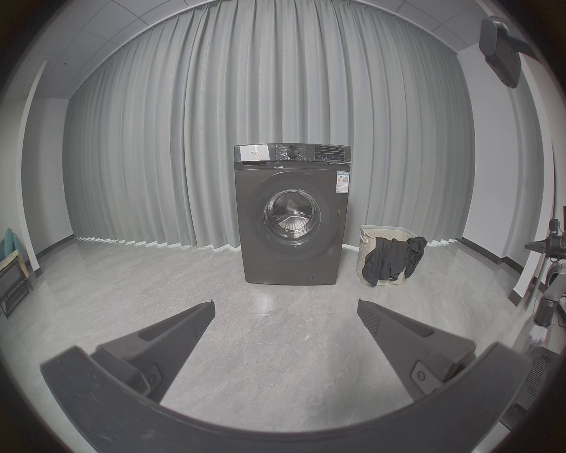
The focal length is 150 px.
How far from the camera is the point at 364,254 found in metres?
0.928

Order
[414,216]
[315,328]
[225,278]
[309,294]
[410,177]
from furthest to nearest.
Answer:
[414,216] → [410,177] → [225,278] → [309,294] → [315,328]

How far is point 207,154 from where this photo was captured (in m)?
1.172

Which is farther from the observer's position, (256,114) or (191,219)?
(191,219)

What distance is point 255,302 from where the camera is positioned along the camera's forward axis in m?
0.823

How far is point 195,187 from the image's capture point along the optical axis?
4.150ft

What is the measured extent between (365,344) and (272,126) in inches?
59.06

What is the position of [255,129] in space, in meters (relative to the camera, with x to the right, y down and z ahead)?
(-0.223, -0.799, 1.133)

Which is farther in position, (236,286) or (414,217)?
(414,217)

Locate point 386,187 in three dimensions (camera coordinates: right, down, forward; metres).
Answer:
(0.967, -0.367, 1.241)

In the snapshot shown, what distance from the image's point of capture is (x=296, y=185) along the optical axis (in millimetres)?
752

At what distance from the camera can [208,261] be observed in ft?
4.011

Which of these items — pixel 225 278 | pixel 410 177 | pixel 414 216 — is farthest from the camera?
pixel 414 216

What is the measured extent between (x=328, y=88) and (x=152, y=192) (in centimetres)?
194.5

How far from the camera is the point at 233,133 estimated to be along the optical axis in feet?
3.767

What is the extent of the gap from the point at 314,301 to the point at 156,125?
201.0cm

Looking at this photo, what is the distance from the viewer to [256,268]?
0.922 m

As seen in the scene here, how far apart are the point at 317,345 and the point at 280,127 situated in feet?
4.812

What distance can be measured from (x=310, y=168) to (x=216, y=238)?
111.6cm

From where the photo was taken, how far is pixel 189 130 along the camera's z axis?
3.548 feet

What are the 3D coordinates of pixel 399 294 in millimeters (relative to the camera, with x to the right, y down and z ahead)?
(756, 443, 801)

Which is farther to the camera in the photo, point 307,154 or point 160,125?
point 160,125

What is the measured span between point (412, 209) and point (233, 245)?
1.838 meters
